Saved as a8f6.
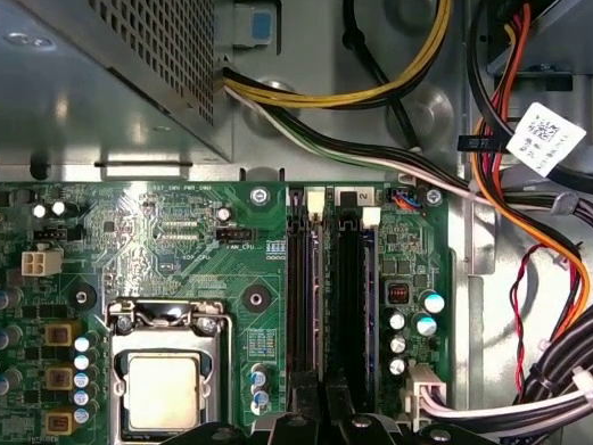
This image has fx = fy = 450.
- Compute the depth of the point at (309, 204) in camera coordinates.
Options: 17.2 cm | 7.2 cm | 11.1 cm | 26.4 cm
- 17.2 cm
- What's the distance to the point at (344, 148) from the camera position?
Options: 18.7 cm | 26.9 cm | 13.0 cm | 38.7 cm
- 18.7 cm
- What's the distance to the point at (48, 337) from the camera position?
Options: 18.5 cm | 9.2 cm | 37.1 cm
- 18.5 cm
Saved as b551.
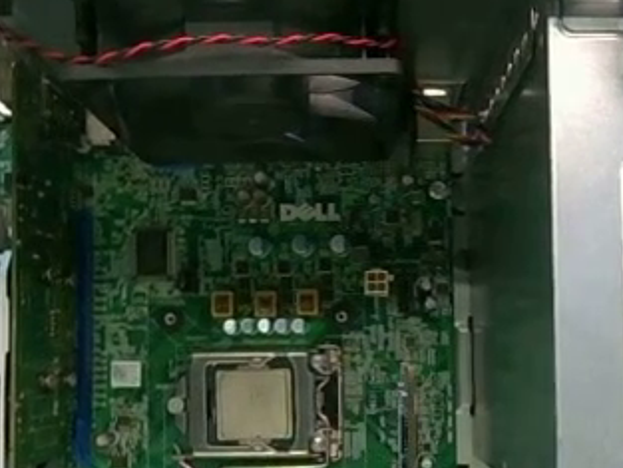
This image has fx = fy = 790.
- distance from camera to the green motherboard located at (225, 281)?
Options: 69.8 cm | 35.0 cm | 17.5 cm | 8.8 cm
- 35.0 cm
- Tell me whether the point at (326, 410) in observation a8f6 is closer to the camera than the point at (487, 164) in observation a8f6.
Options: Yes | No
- Yes
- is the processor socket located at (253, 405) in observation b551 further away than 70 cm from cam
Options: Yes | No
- No
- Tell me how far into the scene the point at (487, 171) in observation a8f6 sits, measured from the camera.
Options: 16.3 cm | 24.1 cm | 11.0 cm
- 16.3 cm
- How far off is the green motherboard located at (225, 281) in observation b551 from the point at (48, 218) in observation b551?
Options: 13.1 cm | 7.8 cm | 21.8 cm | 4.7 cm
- 7.8 cm
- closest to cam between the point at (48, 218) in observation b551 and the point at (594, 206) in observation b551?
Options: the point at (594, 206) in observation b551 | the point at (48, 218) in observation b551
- the point at (594, 206) in observation b551
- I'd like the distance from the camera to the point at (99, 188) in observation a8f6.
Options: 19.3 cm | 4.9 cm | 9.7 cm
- 19.3 cm
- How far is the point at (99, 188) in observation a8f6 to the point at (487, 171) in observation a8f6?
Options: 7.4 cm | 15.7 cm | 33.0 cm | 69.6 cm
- 15.7 cm
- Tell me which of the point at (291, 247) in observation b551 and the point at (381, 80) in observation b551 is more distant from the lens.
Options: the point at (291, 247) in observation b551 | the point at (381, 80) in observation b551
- the point at (291, 247) in observation b551
